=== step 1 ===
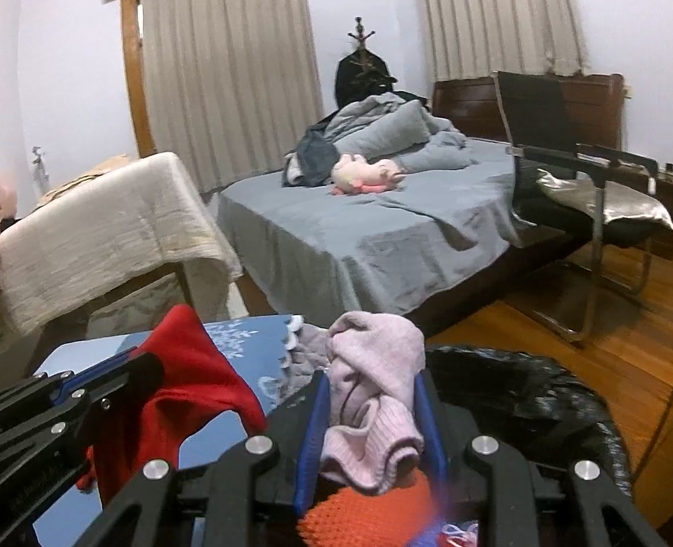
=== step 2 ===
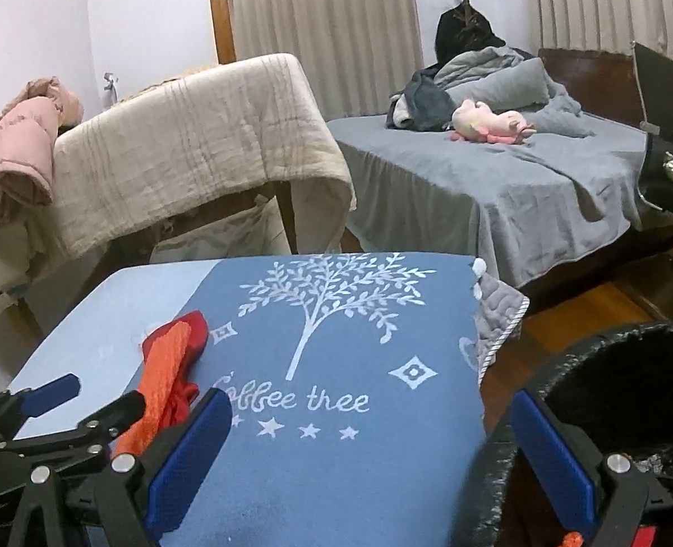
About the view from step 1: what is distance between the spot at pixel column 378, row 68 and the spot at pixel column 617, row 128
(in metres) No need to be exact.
2.1m.
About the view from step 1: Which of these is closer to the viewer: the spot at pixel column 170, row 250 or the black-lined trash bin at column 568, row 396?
The black-lined trash bin at column 568, row 396.
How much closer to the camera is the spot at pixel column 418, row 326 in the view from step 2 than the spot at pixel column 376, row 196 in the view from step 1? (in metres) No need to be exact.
0.9m.
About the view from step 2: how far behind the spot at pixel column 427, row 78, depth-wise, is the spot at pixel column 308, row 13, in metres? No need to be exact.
0.5m.
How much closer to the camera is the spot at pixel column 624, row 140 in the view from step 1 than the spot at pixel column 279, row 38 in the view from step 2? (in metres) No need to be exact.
0.6m.
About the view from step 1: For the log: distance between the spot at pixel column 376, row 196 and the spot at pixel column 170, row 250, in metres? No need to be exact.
0.7m.
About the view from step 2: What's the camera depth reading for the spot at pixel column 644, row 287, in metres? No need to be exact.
0.9m.
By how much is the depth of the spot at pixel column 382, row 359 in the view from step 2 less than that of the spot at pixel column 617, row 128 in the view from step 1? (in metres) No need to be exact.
1.2m.
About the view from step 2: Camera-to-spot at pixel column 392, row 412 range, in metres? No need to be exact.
0.2m.
